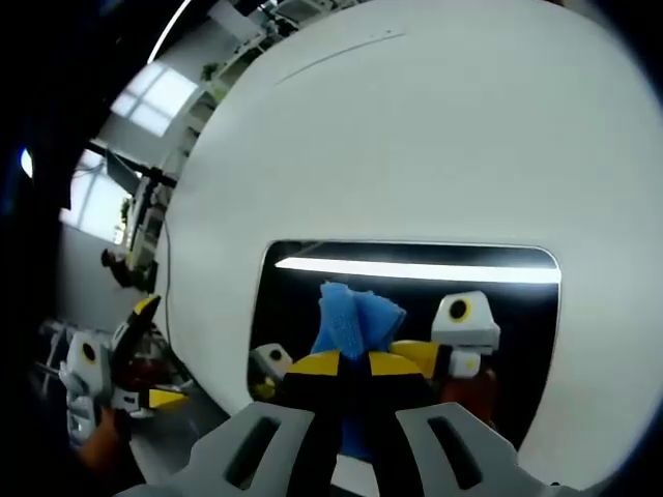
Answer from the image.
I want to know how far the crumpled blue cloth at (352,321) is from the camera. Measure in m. 0.109
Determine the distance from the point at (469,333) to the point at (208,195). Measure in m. 0.431
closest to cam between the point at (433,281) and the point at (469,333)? point at (469,333)
